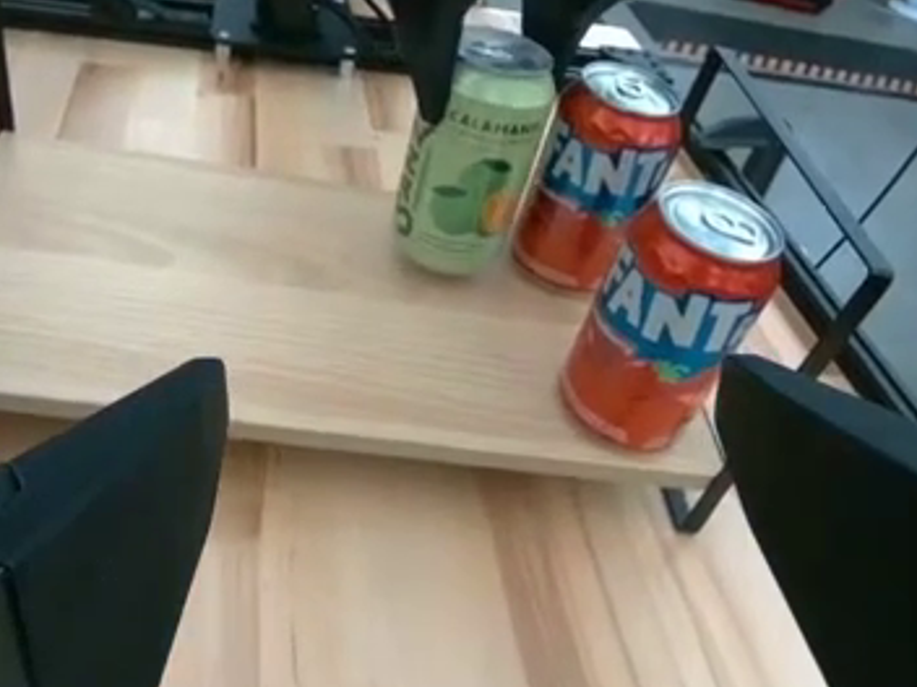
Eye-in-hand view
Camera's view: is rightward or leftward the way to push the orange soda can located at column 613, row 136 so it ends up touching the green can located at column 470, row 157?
leftward
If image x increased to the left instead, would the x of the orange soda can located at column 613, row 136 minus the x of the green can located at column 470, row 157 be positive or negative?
negative
